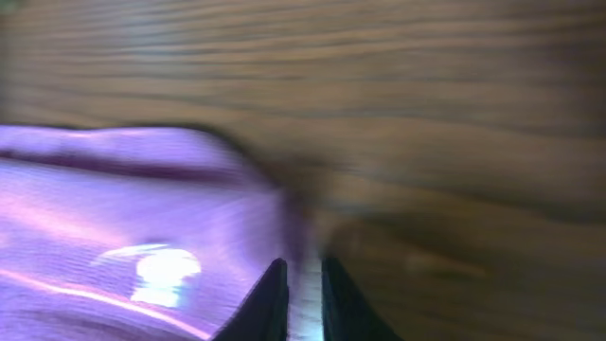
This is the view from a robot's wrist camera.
how much behind the spot at pixel (x=350, y=197) is the spot at pixel (x=16, y=249)
(in cm) Tell me briefly. About 6 cm further away.
Estimate how far from the lens the spot at pixel (x=385, y=146) is. (in cm) Tell me briefly. 11 cm.
What is the distance between the camera and the spot at pixel (x=547, y=101)? (in cm) Tell me briefly. Close to 10 cm.
